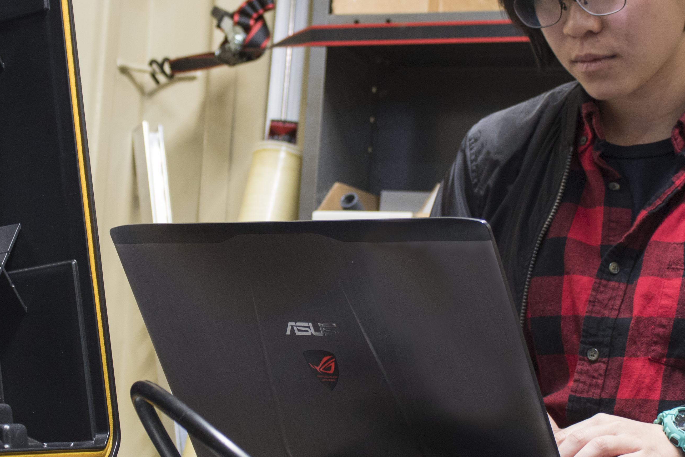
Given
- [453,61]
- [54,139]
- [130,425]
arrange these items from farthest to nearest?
[453,61] > [130,425] > [54,139]

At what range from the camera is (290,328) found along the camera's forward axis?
29.5 inches

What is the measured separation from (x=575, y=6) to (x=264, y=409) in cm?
65

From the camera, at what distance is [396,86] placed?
2.61 metres

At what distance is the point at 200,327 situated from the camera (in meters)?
0.81

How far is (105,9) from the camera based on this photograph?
2056 mm

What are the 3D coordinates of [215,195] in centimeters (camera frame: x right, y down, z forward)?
(-31, -8, 249)

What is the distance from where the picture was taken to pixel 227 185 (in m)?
2.50

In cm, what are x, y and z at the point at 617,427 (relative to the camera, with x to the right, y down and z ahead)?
(24, 17, 91)

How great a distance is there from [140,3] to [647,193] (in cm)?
129

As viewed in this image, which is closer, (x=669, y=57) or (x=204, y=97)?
(x=669, y=57)

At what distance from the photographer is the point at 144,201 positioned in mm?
2179

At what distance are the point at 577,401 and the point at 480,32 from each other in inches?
41.9

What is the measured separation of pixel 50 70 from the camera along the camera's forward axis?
0.99 m

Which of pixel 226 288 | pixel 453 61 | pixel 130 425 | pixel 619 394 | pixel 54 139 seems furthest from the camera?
pixel 453 61

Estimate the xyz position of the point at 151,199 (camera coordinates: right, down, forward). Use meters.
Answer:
(-0.40, -0.06, 2.15)

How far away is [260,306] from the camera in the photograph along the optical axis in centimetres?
76

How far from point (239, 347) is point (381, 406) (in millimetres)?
124

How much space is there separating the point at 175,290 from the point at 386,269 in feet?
0.68

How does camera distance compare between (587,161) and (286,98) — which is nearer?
(587,161)

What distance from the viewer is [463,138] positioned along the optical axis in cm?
209

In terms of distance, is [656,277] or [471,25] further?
[471,25]

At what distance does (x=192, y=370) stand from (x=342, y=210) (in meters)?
1.41
